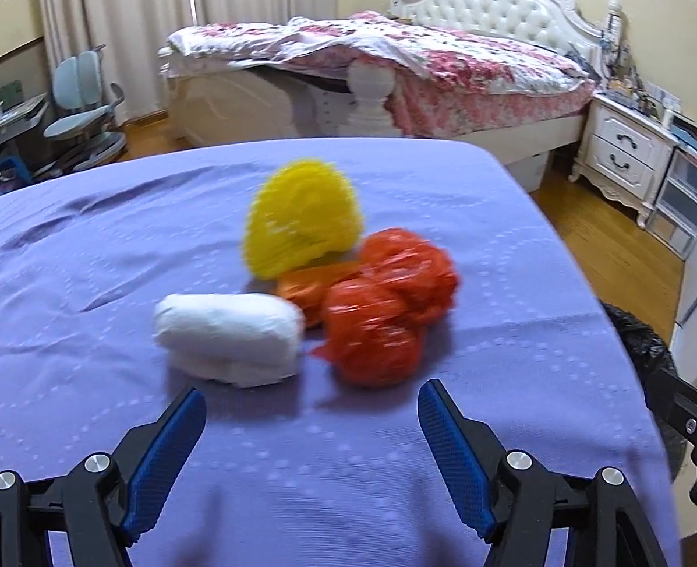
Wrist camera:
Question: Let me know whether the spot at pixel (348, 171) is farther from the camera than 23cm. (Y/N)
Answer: Y

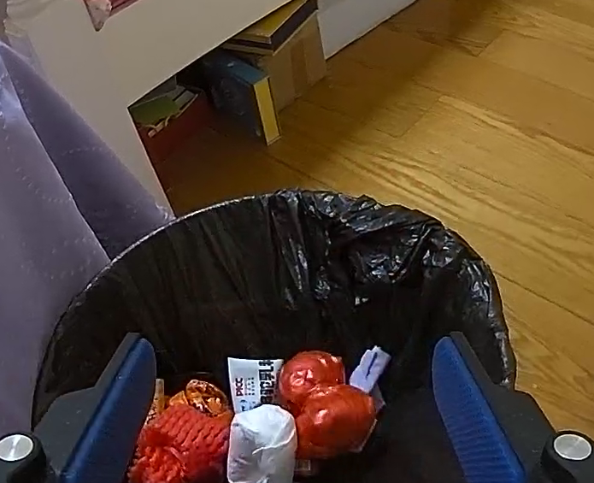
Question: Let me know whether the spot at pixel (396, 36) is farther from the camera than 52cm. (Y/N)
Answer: Y

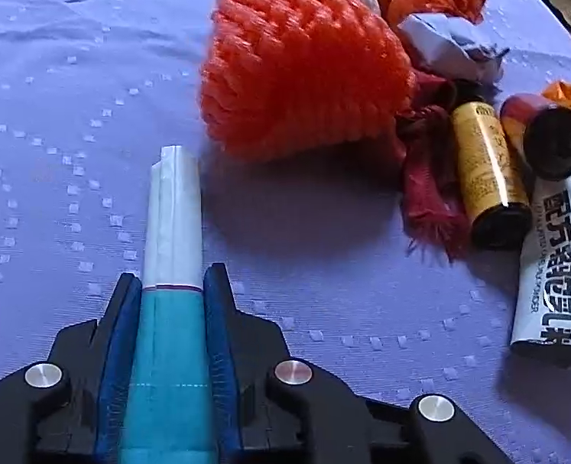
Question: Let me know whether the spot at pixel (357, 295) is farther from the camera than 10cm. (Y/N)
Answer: Y

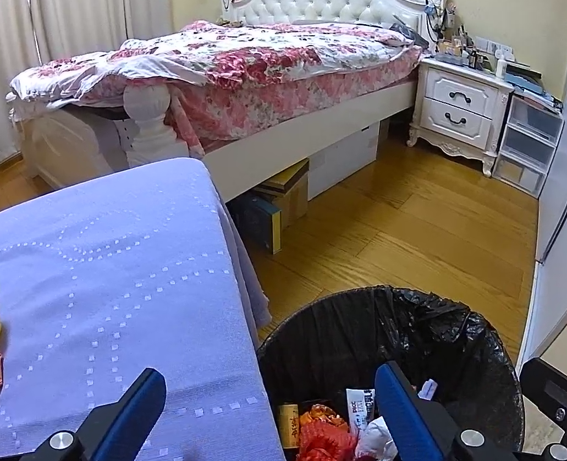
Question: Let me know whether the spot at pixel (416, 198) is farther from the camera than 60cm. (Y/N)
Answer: Y

